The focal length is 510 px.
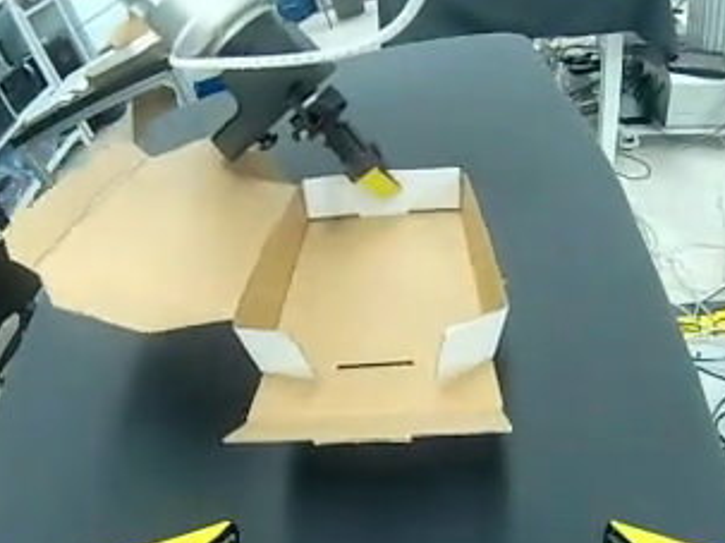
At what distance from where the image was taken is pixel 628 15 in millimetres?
1054

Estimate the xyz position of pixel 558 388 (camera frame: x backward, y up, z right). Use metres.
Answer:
(-0.314, -0.077, 0.132)

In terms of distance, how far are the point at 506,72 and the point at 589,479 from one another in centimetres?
56.1

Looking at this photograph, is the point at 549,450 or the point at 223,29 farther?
the point at 223,29

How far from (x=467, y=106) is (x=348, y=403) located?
455mm

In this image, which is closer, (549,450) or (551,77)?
(549,450)

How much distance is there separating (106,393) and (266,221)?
234mm

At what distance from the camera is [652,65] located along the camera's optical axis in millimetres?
1476

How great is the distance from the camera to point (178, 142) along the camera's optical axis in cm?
77.3

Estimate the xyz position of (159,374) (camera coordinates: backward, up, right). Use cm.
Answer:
(-42.8, -8.7, -18.8)

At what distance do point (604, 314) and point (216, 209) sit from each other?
11.89 inches

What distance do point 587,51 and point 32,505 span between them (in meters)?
2.439

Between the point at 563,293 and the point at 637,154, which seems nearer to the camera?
the point at 563,293

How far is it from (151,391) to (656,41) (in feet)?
4.524

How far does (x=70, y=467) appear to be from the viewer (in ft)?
1.263

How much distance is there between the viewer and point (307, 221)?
454mm

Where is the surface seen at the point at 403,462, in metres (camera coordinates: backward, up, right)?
(-0.309, -0.124, 0.025)

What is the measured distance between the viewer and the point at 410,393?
27.3 centimetres

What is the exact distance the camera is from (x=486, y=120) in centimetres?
56.4

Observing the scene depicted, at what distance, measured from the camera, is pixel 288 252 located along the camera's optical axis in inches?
15.67

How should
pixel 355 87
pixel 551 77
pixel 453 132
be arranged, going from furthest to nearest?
1. pixel 355 87
2. pixel 551 77
3. pixel 453 132

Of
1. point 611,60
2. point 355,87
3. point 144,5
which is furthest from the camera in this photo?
point 611,60

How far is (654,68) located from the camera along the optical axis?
146.7 cm
